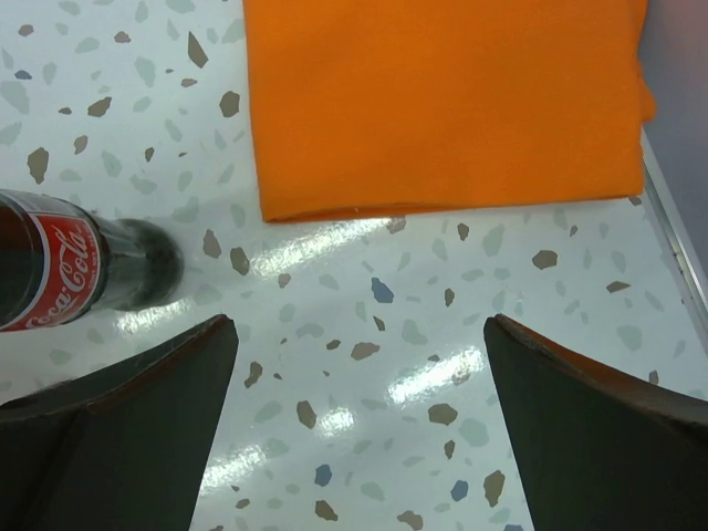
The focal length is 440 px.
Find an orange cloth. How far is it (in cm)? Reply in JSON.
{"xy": [394, 105], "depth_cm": 28.7}
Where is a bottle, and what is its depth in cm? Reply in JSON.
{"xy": [72, 262], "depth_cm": 17.9}
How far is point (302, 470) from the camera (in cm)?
31.2
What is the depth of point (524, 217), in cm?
32.1
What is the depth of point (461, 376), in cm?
31.8
